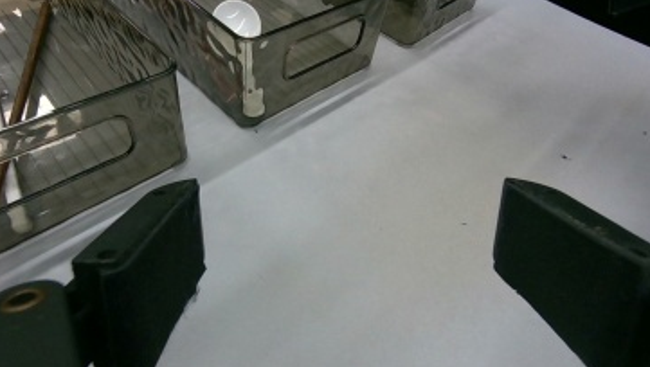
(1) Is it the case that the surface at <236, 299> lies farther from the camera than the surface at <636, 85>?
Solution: No.
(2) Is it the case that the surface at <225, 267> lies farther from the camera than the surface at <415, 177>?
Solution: No.
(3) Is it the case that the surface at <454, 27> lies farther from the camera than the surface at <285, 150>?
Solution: Yes.
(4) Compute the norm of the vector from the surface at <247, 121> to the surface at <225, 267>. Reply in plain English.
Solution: The distance from the surface at <247, 121> to the surface at <225, 267> is 11.3 cm.
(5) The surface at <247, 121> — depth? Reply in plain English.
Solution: The surface at <247, 121> appears at a camera distance of 28.6 cm.
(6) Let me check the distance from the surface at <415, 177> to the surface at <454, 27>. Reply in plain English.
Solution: Taking depth into account, the surface at <415, 177> and the surface at <454, 27> are 23.6 cm apart.
